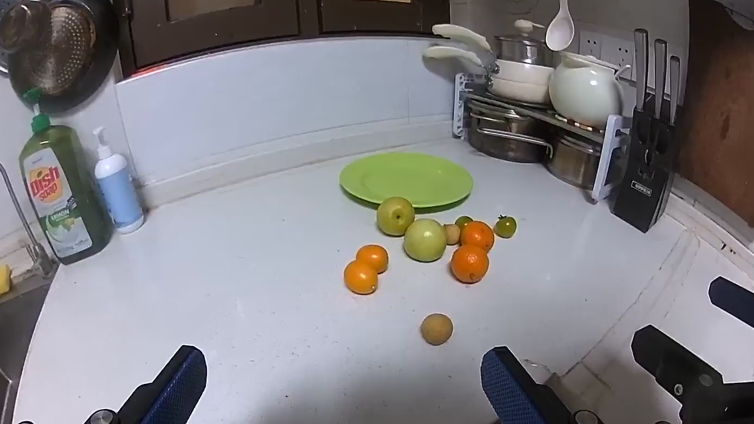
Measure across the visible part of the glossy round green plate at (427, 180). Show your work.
Physical size ≈ 22.3 cm
Opposite edges: (339, 177), (472, 182)
Size in the image = √((472 - 339)² + (182 - 177)²) = 133 px
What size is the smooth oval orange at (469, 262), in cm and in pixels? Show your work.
Physical size ≈ 4.0 cm
Opposite edges: (469, 244), (469, 283)
Size in the image = 283 - 244 = 39 px
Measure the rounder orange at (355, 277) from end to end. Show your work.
Physical size ≈ 3.4 cm
Opposite edges: (343, 277), (377, 277)
Size in the image = 377 - 343 = 34 px
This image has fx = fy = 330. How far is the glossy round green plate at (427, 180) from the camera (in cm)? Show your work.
Depth = focal length · physical size / size in the image = 330 · 22.3 / 133 = 55.3 cm
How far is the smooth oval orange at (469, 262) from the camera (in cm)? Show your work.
Depth = focal length · physical size / size in the image = 330 · 4.0 / 39 = 33.8 cm
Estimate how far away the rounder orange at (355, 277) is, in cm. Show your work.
Depth = focal length · physical size / size in the image = 330 · 3.4 / 34 = 33.0 cm
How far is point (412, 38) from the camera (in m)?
0.621
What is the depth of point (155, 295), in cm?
35.8
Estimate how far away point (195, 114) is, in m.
0.525
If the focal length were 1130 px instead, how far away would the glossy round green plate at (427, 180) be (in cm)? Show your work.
Depth = focal length · physical size / size in the image = 1130 · 22.3 / 133 = 189.5 cm
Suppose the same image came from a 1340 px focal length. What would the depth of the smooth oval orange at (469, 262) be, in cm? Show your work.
Depth = focal length · physical size / size in the image = 1340 · 4.0 / 39 = 137.4 cm
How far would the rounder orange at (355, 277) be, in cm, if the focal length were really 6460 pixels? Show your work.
Depth = focal length · physical size / size in the image = 6460 · 3.4 / 34 = 646.0 cm
